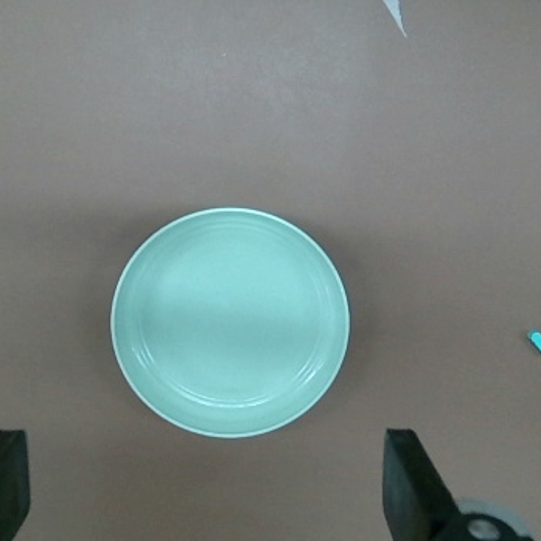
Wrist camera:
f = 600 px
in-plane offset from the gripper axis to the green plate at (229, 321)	0.5 cm to the left, then 6.1 cm down
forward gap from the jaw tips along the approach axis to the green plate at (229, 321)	35.5 cm
